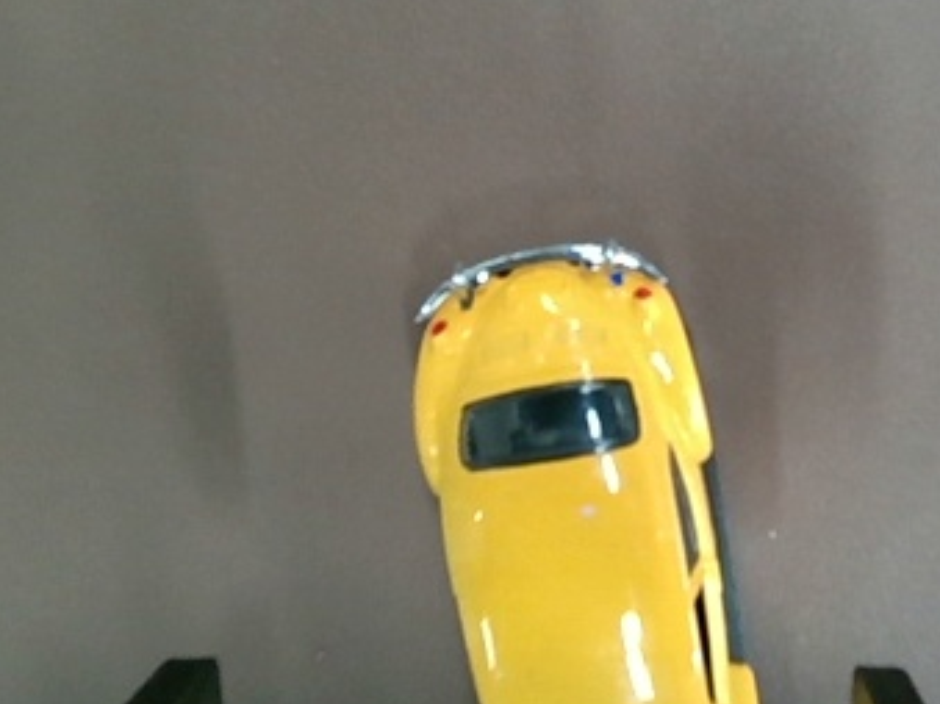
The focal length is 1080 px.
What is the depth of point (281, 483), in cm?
18.9
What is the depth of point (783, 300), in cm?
18.1
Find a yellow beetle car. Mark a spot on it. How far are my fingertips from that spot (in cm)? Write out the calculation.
Where the fingertips would meet: at (546, 691), depth ~ 16.4 cm
Yellow beetle car: at (558, 394), depth ~ 16.0 cm
Forward = object depth - fingertip depth = 16.0 - 16.4 = -0.4 cm
Right of the fingertips ~ 0.2 cm
Down from the fingertips ~ -4.6 cm
Straight-line distance = sqrt(forward**2 + right**2 + down**2) = sqrt((-0.4)**2 + 0.2**2 + (-4.6)**2) = 4.6 cm
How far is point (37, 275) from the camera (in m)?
0.184
